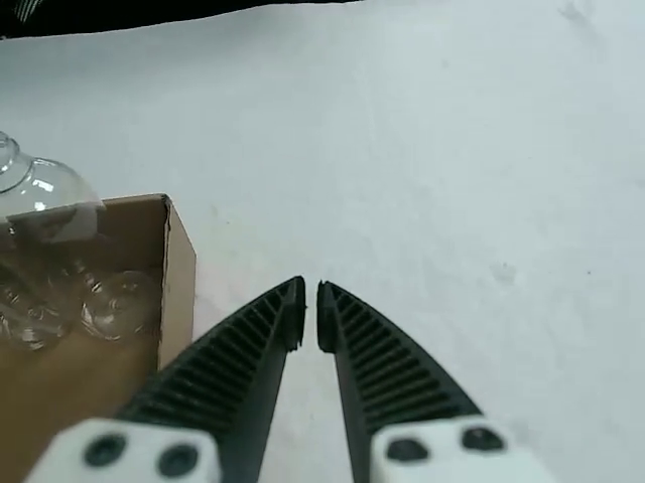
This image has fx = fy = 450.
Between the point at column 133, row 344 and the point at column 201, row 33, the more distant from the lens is the point at column 201, row 33.
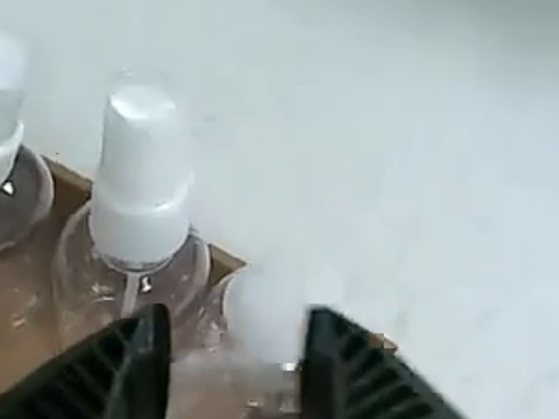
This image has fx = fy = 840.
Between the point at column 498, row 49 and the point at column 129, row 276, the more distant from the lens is the point at column 498, row 49.
